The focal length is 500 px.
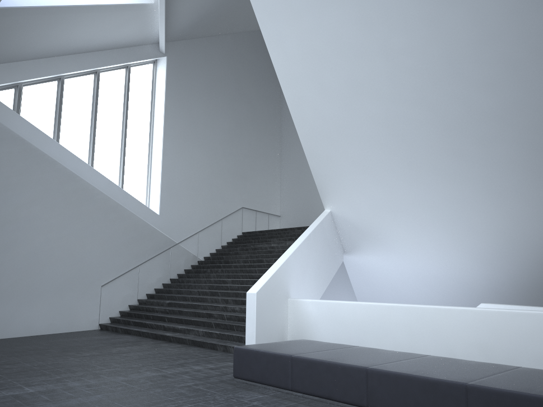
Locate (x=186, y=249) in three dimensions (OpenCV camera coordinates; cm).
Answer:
(-314, 171, 1847)

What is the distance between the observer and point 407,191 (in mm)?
12459

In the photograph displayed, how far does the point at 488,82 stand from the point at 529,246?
172 inches

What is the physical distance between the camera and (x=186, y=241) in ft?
60.7

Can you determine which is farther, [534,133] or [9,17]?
[9,17]

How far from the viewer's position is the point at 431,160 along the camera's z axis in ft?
36.5

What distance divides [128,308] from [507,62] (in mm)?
12715

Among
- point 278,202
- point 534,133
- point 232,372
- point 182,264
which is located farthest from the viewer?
point 278,202

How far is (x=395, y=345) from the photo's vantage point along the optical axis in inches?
376

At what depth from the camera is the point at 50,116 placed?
47.6 feet

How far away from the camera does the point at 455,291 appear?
14473mm

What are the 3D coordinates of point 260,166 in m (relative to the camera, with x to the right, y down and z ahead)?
(-0.50, -1.75, 23.46)

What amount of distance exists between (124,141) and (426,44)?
1105 cm

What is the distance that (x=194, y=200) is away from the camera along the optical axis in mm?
19021

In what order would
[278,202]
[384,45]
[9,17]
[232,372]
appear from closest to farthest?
[232,372] < [384,45] < [9,17] < [278,202]

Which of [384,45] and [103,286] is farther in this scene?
[103,286]

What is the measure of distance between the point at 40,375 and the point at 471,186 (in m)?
9.12

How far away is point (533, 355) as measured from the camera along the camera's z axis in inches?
306

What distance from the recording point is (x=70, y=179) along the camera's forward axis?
14259 millimetres

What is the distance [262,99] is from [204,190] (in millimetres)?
6684

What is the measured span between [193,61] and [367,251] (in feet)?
33.1

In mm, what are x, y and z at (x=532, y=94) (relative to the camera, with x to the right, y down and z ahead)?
(4422, -1841, 8403)

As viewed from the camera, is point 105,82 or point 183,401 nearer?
point 183,401
